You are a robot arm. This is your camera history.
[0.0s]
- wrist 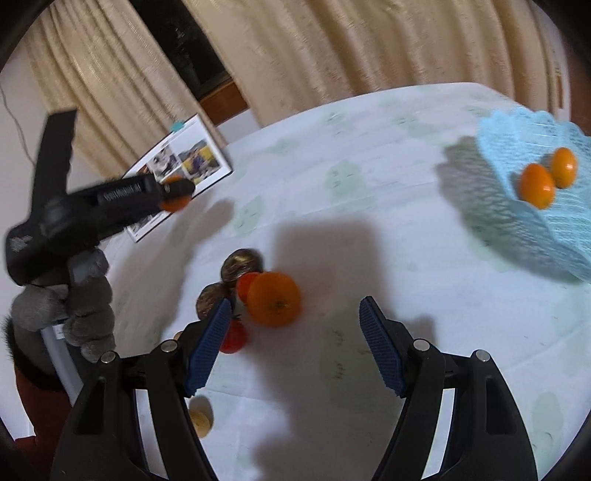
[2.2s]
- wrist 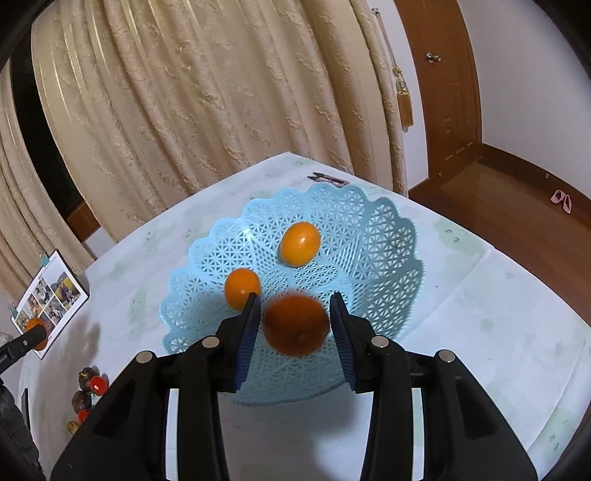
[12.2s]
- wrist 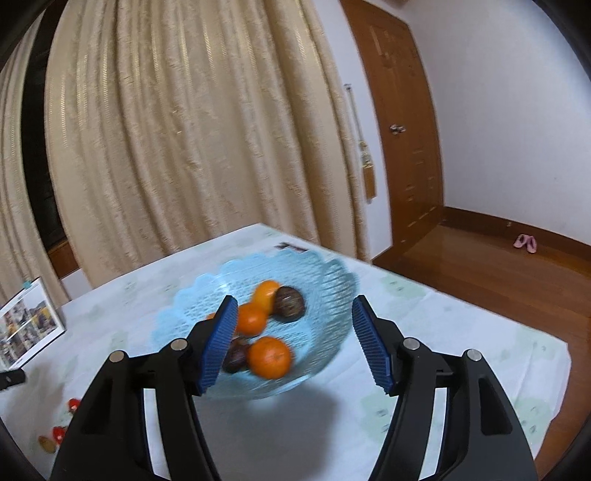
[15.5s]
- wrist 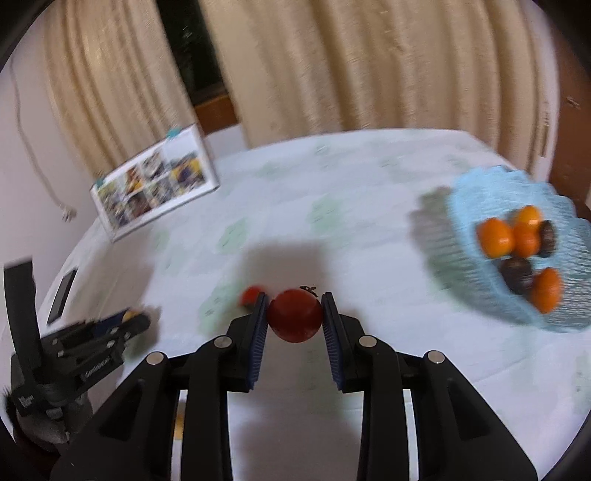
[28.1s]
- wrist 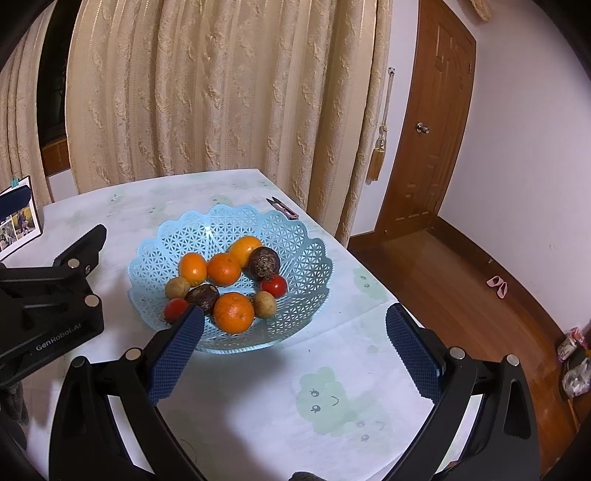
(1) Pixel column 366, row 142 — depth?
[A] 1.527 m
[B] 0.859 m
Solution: [B]
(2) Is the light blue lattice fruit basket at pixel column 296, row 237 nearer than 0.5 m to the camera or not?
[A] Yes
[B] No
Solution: [A]
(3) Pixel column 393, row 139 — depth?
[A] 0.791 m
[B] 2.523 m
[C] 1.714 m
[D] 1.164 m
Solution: [D]
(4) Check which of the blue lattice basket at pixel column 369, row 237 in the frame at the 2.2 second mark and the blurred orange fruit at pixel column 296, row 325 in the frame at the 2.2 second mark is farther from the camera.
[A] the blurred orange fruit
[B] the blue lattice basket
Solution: [B]
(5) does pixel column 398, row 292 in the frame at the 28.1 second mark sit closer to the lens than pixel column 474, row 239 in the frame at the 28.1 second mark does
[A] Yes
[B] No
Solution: [A]
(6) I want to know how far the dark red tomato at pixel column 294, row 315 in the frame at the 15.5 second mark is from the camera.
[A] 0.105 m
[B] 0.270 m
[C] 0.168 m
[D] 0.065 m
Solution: [A]
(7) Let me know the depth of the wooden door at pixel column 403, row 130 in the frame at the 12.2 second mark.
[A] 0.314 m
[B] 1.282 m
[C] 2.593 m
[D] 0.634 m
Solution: [B]
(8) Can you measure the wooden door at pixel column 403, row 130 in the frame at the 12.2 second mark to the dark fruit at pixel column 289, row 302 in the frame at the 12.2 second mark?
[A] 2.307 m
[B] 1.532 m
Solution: [B]
